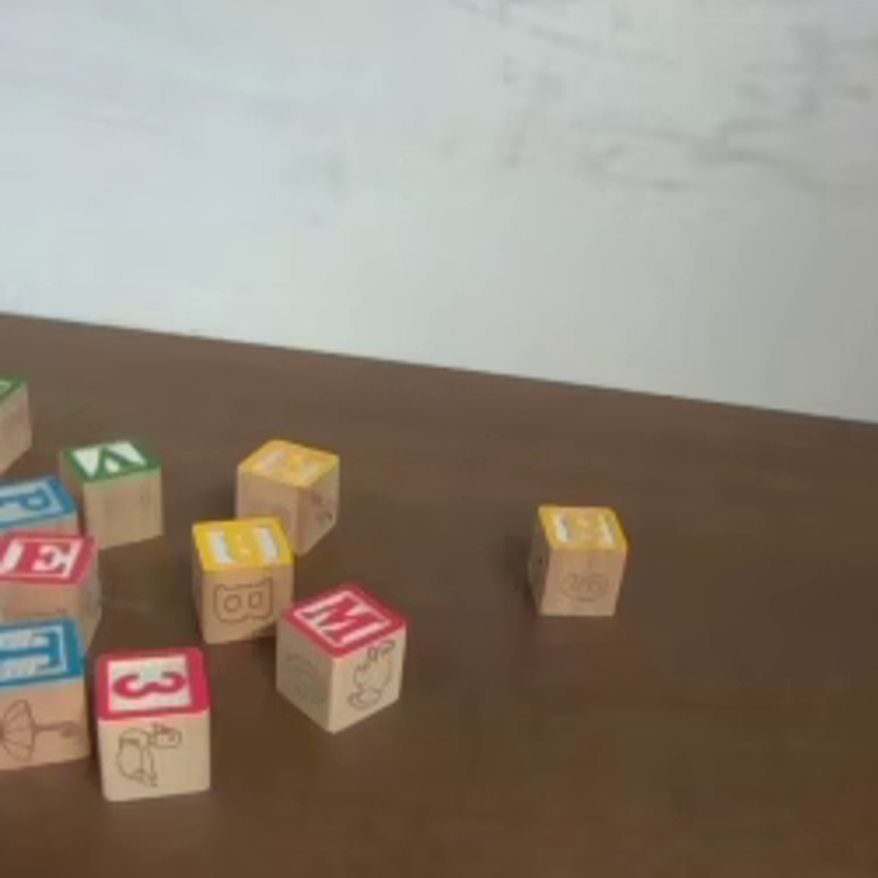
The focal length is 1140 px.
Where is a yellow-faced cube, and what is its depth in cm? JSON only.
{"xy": [288, 473], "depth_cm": 43.9}
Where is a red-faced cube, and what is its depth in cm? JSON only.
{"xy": [40, 578], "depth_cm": 36.3}
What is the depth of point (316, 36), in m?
0.539
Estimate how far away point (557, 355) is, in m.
0.620
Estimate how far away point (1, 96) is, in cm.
55.8
